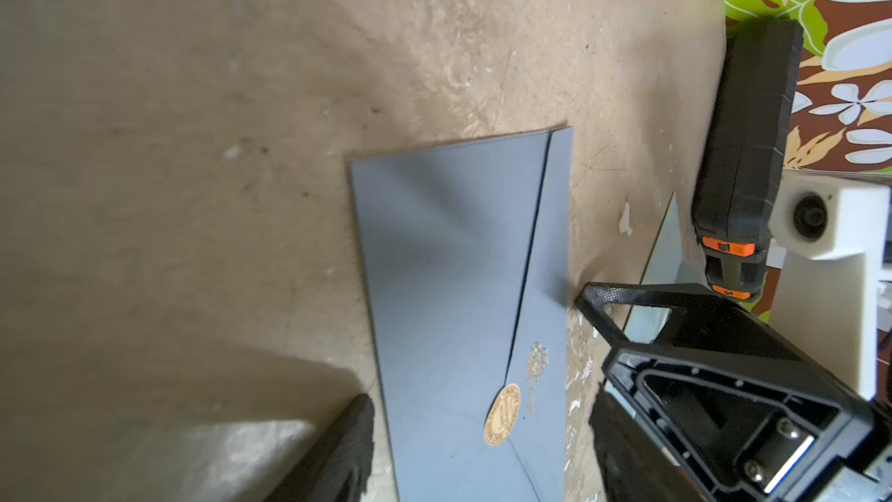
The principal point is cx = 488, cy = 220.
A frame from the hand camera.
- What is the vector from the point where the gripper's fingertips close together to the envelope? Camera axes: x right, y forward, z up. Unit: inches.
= (-0.3, 0.8, 2.1)
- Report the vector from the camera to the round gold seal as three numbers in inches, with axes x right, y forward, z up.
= (0.3, 6.0, -3.3)
